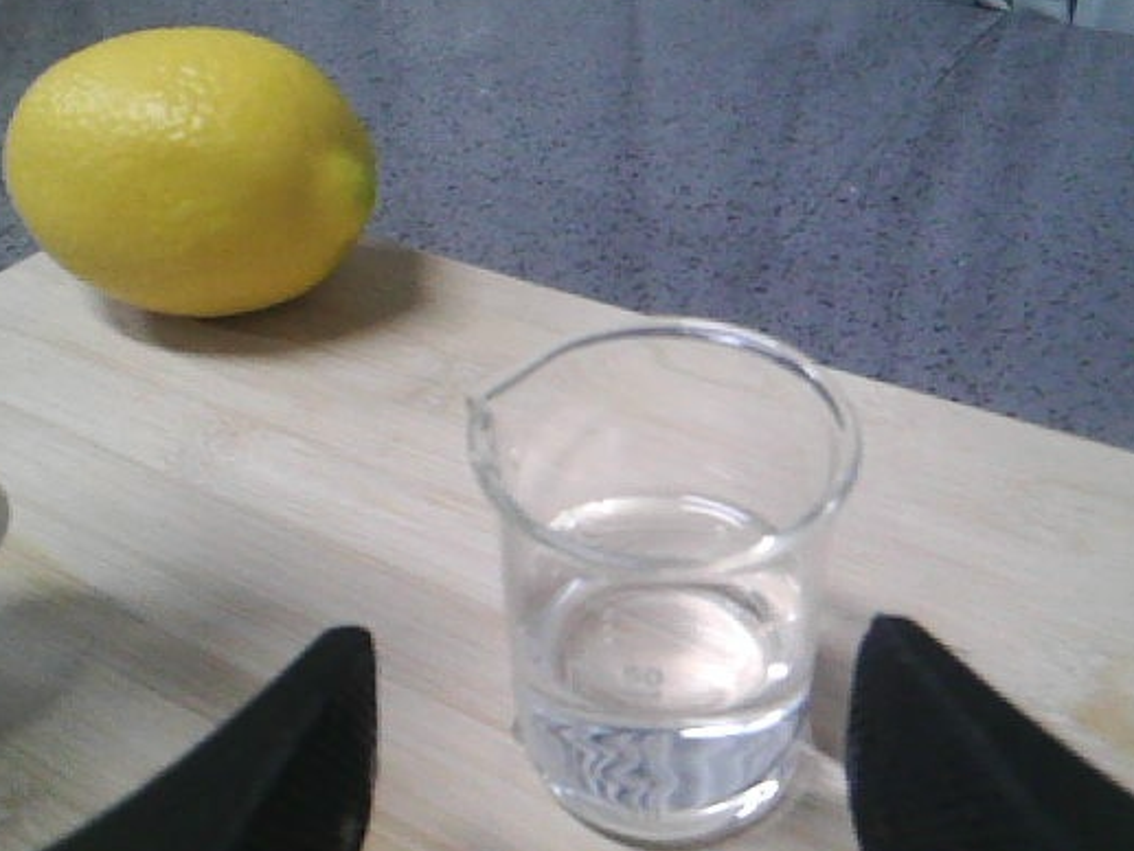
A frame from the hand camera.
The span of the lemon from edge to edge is 80 mm.
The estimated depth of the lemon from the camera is 223 mm.
